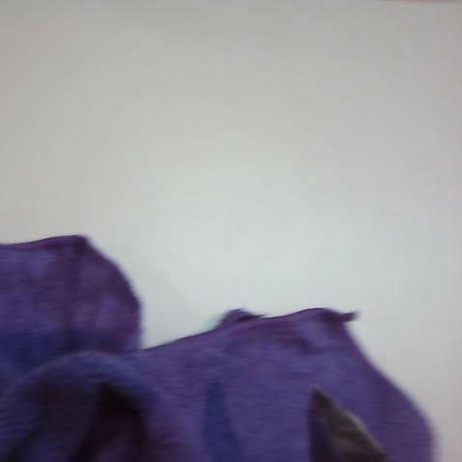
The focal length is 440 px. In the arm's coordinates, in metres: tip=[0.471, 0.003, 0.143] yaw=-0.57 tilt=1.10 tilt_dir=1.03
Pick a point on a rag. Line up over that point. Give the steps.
Rag: pixel (180, 375)
Spot straight below the gripper: (153, 438)
Offset right in the picture ≈ 0.006 m
Offset up in the picture ≈ 0.025 m
Picture right, in the arm's axes = (cos(yaw), sin(yaw)) = (cos(-0.57), sin(-0.57)) = (0.842, -0.540)
Picture up, in the arm's axes = (-sin(yaw), cos(yaw)) = (0.540, 0.842)
Move = offset right · picture right + offset up · picture up = 0.006 · (0.842, -0.540) + 0.025 · (0.540, 0.842) = (0.019, 0.018) m
Goal = tip + move = (0.471, 0.003) + (0.019, 0.018) = (0.490, 0.021) m
Length of the move = √(0.019² + 0.018²) = 0.026 m
Lined up to begin with (within 0.02 m)? 0.026 ≥ 0.02, so no
